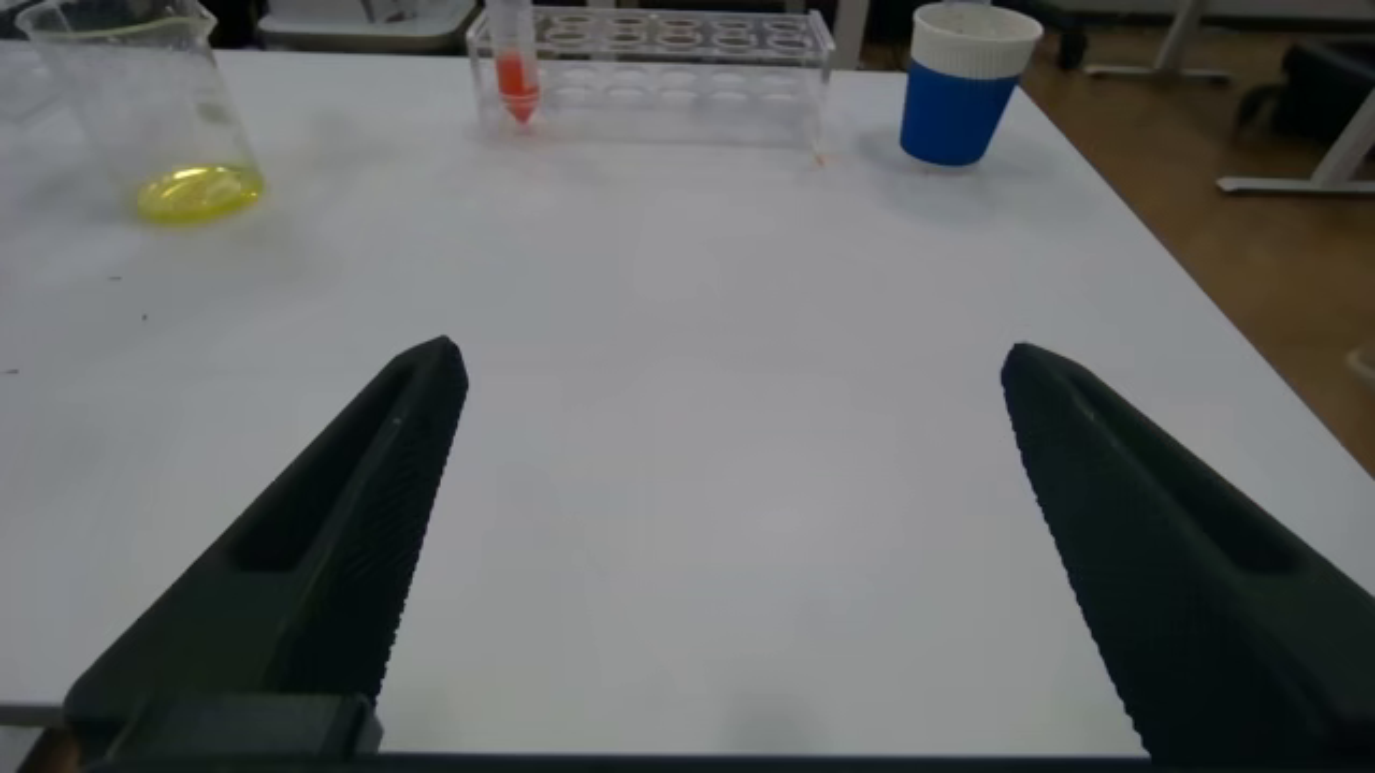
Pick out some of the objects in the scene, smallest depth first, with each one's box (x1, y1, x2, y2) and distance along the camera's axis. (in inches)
1. glass beaker: [17, 0, 264, 223]; 14.2 in
2. blue paper cup: [900, 2, 1042, 167]; 16.6 in
3. tube with red liquid: [486, 0, 539, 125]; 19.3 in
4. clear test tube rack: [466, 6, 834, 152]; 19.8 in

